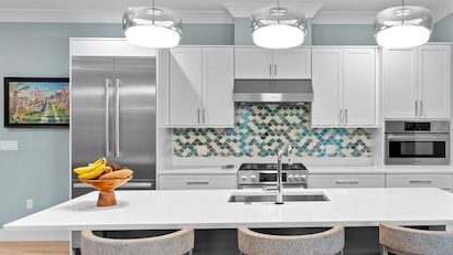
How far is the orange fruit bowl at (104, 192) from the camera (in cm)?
216.6
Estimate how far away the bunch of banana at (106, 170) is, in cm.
213.3
